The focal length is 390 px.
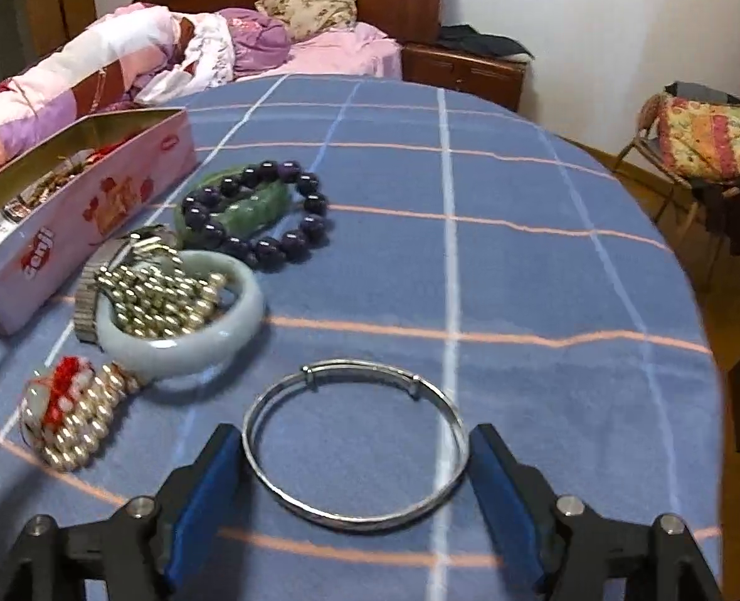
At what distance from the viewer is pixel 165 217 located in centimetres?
21.8

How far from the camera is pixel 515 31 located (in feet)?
4.842

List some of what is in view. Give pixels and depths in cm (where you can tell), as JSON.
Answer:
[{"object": "metal watch band", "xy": [86, 304]}, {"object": "table", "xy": [520, 277], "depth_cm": 17.9}, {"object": "dark purple bead bracelet", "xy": [263, 212]}, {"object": "silver bangle", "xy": [356, 444]}, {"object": "bed", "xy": [111, 66], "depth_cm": 70.1}]

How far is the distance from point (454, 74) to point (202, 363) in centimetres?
169.1

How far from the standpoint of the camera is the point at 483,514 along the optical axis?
99mm

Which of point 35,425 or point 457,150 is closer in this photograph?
point 35,425

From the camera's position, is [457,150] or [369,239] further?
[457,150]

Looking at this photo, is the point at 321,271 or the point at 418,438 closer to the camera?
the point at 418,438

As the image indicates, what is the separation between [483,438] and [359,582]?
0.180 ft

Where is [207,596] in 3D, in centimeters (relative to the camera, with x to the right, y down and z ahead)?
(-4.5, 8.3, 7.8)

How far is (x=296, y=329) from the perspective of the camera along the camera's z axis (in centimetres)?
15.7

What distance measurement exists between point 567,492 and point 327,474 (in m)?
0.079

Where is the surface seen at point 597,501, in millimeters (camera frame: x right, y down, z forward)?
(76, 64, 98)

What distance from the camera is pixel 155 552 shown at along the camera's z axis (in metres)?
0.058

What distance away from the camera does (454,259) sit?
7.48 inches

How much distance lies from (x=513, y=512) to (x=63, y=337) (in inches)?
8.05

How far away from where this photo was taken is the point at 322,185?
0.241 metres

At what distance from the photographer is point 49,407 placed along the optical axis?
11.2 cm
